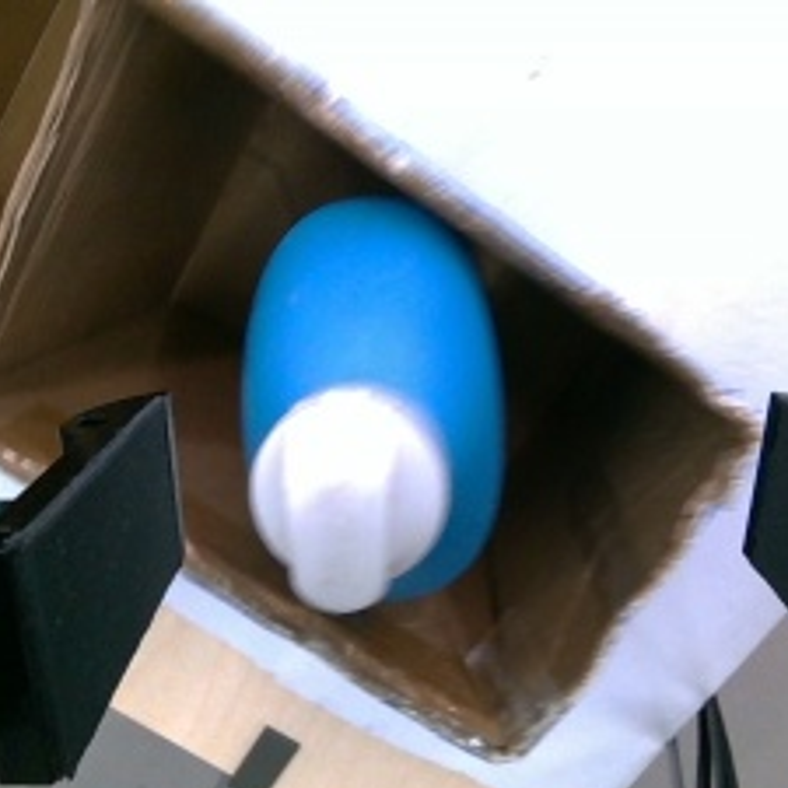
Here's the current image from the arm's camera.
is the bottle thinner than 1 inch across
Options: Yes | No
No
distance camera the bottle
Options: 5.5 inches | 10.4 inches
5.5 inches
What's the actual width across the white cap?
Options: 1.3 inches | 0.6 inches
1.3 inches
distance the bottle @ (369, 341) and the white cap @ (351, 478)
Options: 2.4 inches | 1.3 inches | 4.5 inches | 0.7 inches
1.3 inches
